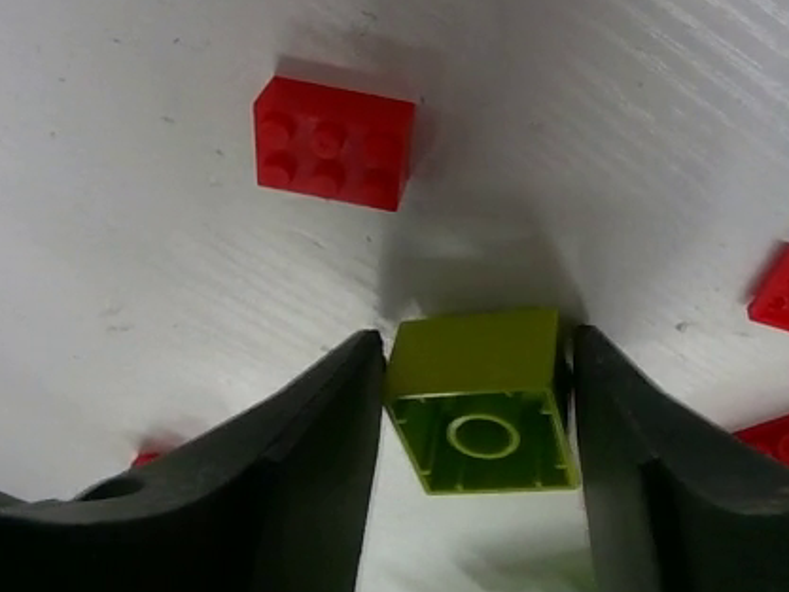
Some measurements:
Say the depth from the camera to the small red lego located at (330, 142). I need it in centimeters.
11.8 centimeters
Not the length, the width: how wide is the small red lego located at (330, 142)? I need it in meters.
0.024 meters
